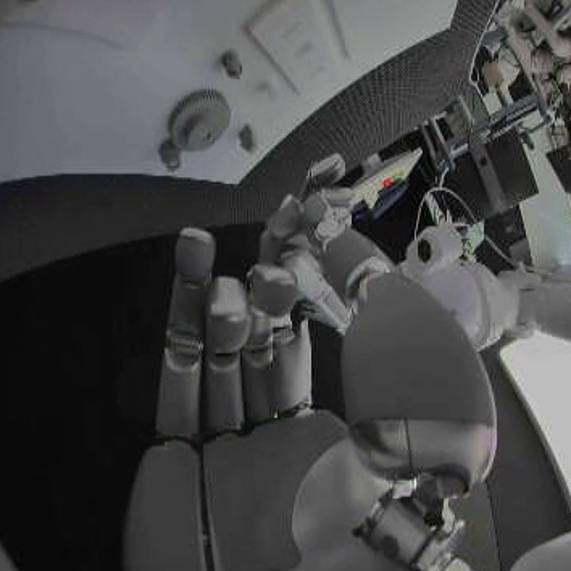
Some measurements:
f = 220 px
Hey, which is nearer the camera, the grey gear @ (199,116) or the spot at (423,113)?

the grey gear @ (199,116)

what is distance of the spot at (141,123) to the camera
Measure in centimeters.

approx. 14.5cm

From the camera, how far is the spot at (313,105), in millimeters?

approx. 254mm

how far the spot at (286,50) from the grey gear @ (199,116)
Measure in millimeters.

approx. 89mm

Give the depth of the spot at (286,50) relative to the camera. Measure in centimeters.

approx. 14.9cm

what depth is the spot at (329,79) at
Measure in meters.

approx. 0.213m

